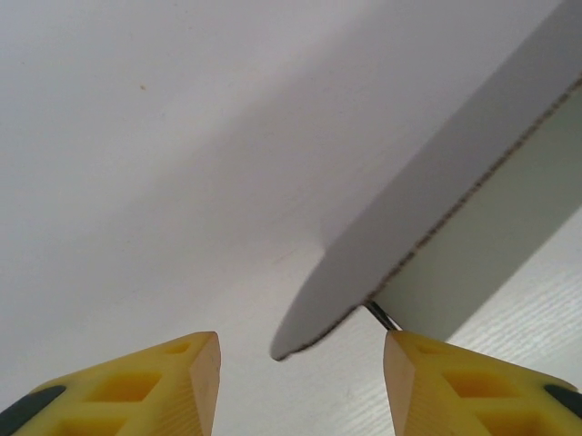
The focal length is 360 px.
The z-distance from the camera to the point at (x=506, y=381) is 6.5 centimeters.
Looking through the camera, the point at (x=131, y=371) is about 7.2 centimeters away.
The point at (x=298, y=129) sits 22.1 centimeters from the camera.
